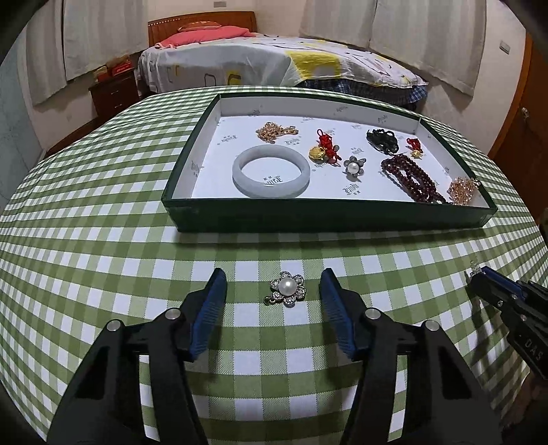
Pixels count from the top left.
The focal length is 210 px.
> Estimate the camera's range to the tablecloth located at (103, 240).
About 13.6 centimeters.
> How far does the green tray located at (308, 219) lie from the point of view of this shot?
About 13.7 centimeters.
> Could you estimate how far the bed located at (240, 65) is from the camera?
About 53.0 centimeters.
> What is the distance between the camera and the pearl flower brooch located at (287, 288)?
About 11.9 centimeters.
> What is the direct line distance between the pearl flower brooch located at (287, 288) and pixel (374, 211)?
About 7.6 centimeters.
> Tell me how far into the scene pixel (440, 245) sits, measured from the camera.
About 14.8 centimeters.
